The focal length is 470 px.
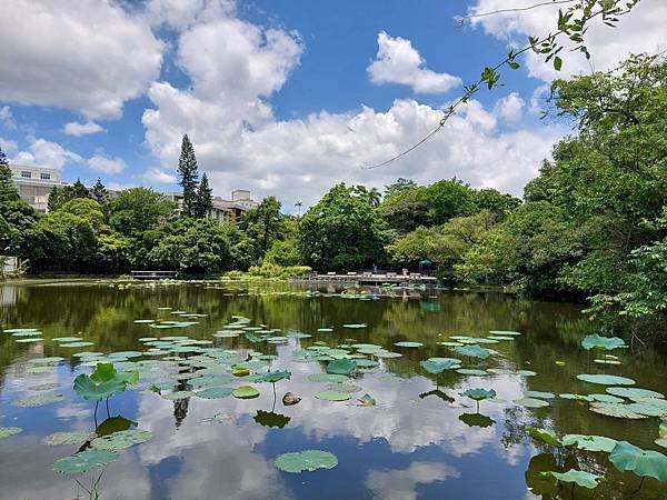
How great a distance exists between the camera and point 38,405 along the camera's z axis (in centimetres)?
511

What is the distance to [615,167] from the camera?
973cm

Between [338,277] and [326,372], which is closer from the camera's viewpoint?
[326,372]

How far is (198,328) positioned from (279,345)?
260cm

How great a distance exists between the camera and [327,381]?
20.2 feet

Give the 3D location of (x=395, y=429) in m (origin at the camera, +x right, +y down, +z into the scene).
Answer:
(0.61, 1.78, 4.67)

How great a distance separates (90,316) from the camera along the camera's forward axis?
1284 centimetres

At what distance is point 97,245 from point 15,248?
21.2 ft

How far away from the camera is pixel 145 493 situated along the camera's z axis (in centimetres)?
332

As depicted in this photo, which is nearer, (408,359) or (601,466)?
(601,466)

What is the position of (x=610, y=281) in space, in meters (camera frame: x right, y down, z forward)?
(5.77, 0.66, 9.77)

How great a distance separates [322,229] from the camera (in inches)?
1435

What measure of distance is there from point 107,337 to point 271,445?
6.69 m

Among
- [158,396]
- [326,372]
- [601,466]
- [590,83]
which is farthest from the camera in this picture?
[590,83]

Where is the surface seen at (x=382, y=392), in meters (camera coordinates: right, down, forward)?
(0.62, 1.79, 5.89)

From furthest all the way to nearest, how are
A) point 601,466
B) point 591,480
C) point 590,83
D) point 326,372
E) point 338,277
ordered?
point 338,277
point 590,83
point 326,372
point 601,466
point 591,480

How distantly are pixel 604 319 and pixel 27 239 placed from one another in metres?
32.3

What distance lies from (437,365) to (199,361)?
11.2 ft

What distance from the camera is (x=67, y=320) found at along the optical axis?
1190cm

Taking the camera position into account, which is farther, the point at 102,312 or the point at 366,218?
the point at 366,218

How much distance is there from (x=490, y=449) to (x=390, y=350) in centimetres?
443

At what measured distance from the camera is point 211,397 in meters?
5.14

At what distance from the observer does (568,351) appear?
8.87 metres
